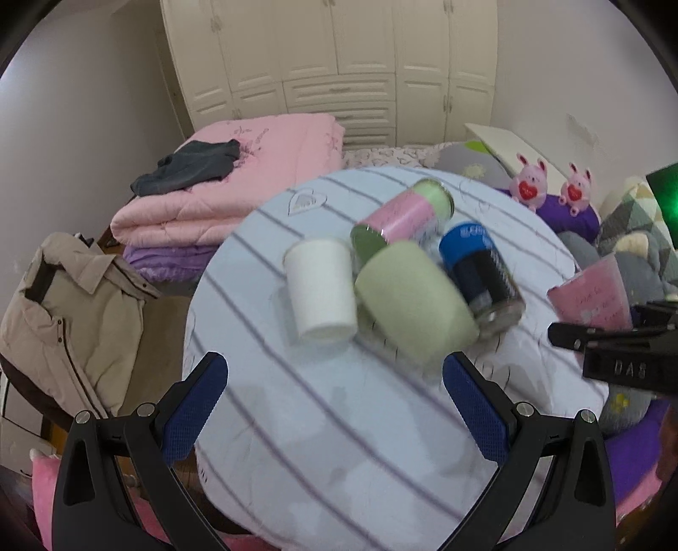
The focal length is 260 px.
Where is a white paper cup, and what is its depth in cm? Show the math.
Location: (318, 266)
Edge pixels: (315, 238), (324, 342)
Size in pixels = sqrt((324 - 315)**2 + (342 - 238)**2) = 104 px
Physical size ~ 9.3 cm
Distance = focal length * physical size / size in pixels = 260 * 9.3 / 104 = 23.2 cm
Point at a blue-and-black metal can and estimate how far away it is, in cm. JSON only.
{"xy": [471, 259], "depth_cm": 22.4}
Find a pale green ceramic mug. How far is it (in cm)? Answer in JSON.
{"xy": [410, 297], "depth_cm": 19.6}
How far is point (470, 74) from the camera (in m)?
1.224
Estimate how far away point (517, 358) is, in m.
0.203
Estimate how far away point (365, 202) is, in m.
0.373
